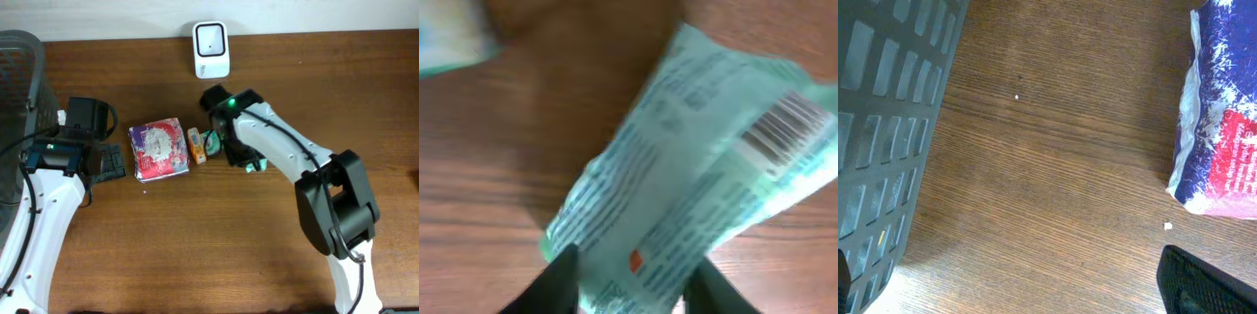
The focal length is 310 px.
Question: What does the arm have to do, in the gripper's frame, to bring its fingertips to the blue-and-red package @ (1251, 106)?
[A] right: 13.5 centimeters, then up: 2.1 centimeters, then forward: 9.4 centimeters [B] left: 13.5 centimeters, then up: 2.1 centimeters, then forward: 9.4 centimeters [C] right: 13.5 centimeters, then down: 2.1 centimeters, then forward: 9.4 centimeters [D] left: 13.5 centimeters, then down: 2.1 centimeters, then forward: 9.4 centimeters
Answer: [A]

